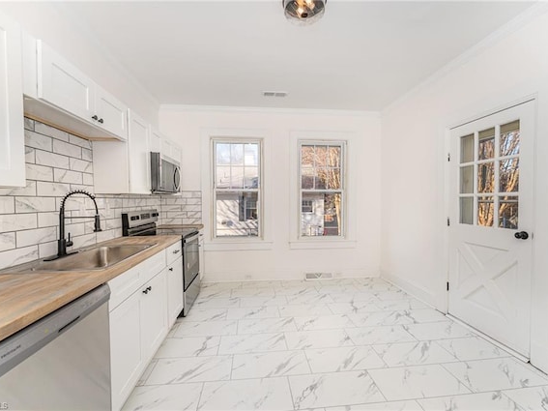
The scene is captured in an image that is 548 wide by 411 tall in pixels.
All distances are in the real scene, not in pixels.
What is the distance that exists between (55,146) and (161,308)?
58.5 inches

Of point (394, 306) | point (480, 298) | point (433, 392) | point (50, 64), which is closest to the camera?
point (50, 64)

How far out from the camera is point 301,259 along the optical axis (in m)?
4.08

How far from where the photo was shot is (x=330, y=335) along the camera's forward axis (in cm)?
240

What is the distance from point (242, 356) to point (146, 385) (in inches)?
27.7

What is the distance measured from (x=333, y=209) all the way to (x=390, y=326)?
207 centimetres

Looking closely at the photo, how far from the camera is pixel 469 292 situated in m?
2.51

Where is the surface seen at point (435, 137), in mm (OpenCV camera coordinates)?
(1886, -791, 2933)

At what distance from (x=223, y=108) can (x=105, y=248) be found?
2.63 m

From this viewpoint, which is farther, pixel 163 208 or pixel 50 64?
pixel 163 208

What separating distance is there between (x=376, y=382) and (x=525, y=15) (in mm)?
2973

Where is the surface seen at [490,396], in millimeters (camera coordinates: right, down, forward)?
(1420, 1247, 1645)

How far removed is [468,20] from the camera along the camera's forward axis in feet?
6.64

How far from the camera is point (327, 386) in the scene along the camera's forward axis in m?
1.75

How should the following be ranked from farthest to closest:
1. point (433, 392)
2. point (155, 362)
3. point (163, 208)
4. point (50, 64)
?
point (163, 208) → point (155, 362) → point (433, 392) → point (50, 64)

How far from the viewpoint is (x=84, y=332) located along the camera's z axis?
45.9 inches

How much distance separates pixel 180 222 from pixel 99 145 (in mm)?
1847

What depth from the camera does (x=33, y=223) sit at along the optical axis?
166 cm

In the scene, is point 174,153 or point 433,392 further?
point 174,153

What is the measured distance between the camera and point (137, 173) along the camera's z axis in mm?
2397

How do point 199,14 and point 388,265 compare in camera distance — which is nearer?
point 199,14

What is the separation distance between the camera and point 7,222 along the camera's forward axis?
148 centimetres

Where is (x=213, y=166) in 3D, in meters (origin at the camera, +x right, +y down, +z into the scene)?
(-0.96, -0.61, 4.00)
